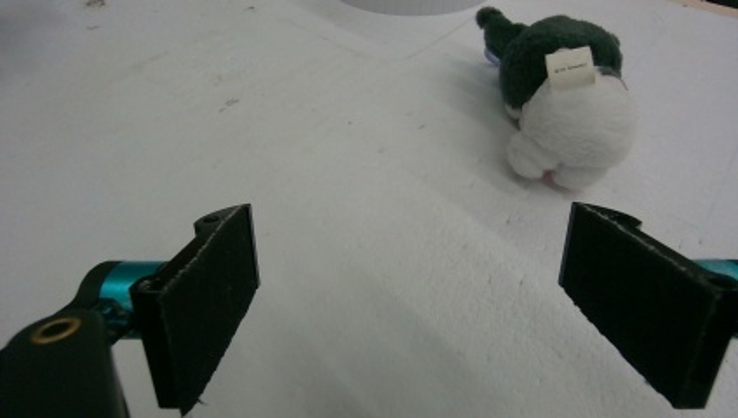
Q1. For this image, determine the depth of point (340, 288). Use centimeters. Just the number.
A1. 16.3

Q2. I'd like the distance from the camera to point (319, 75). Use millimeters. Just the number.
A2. 268

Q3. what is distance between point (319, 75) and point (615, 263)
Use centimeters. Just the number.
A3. 23.2

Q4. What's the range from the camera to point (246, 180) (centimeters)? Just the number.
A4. 20.4

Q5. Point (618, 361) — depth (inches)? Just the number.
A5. 5.6

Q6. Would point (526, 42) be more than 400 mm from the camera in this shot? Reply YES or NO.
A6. NO

